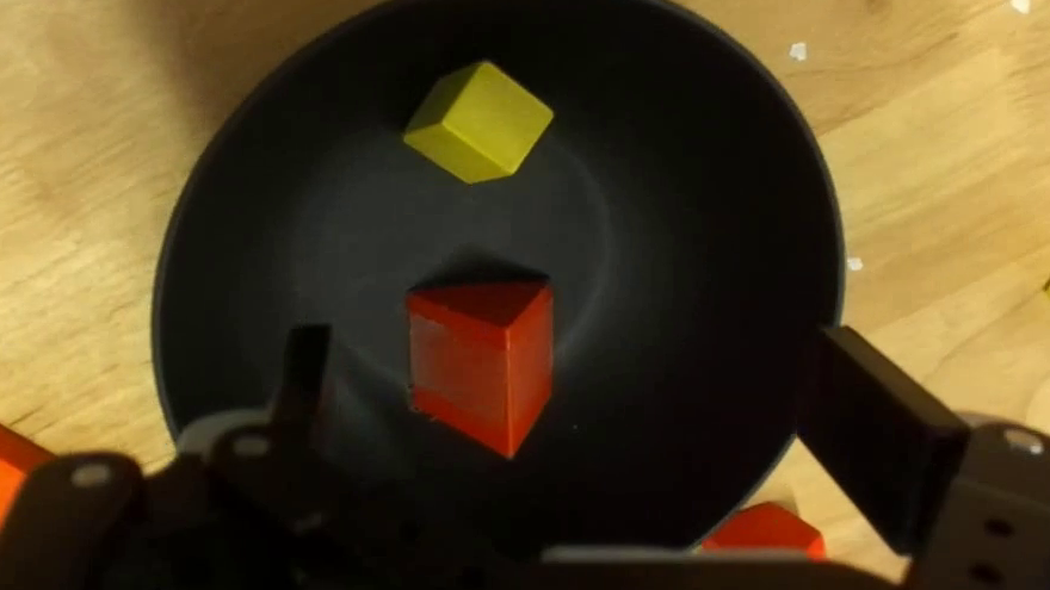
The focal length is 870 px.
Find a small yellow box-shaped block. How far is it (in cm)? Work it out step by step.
Pixel: (481, 122)
Edge pixels: (430, 91), (525, 155)
Apparent span = √((525 - 430)² + (155 - 91)²) = 115 px
Actual span ≈ 3.1 cm
Depth = focal length · actual span / apparent span = 870 · 3.1 / 115 = 23.5 cm
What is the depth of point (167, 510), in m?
0.109
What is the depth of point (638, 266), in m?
0.275
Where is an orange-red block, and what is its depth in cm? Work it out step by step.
Pixel: (481, 324)
Edge pixels: (478, 283), (485, 445)
Apparent span = √((485 - 478)² + (445 - 283)²) = 162 px
Actual span ≈ 4.9 cm
Depth = focal length · actual span / apparent span = 870 · 4.9 / 162 = 26.3 cm
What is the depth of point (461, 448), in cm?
27.4
